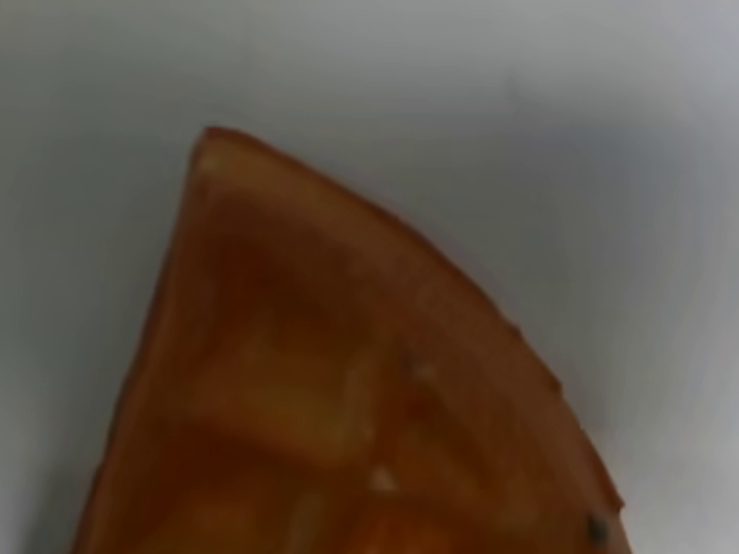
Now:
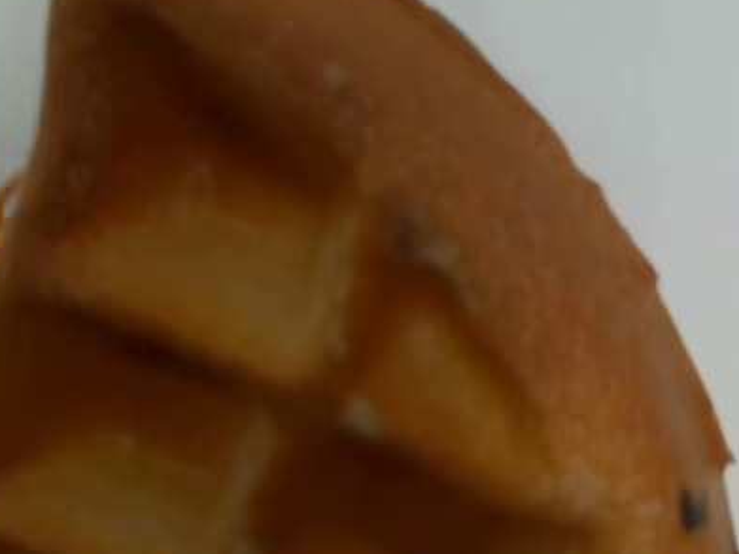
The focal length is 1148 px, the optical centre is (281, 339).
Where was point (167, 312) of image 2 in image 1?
moved
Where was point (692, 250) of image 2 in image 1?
out of view
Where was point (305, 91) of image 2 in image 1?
moved
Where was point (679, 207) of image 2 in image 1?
out of view
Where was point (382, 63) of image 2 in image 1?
moved
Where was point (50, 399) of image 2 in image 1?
moved
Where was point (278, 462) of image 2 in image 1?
moved
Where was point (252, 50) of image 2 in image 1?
moved
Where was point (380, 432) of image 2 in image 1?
moved
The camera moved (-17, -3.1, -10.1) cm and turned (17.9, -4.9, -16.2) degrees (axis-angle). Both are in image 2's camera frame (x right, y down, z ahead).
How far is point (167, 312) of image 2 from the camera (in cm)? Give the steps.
Match in image 1: it moved, so can't triangulate
Depth by eye ≈ 8.5 cm
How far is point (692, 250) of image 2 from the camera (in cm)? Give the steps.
Match in image 1: out of view, so can't triangulate
Depth by eye ≈ 28.7 cm
